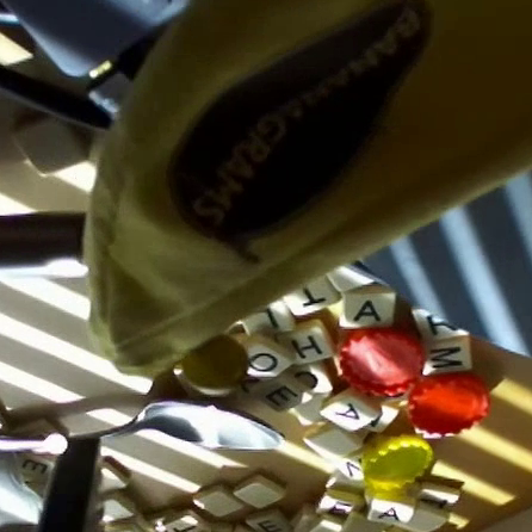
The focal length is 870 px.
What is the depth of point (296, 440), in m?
0.386
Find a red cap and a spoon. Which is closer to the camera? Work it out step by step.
Red cap: at (381, 354), depth ~ 32.7 cm
Spoon: at (211, 426), depth ~ 36.8 cm
Compare the depths: 32.7 < 36.8
Closer to the camera: red cap
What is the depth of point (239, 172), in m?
0.164
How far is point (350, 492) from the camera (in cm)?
40.4
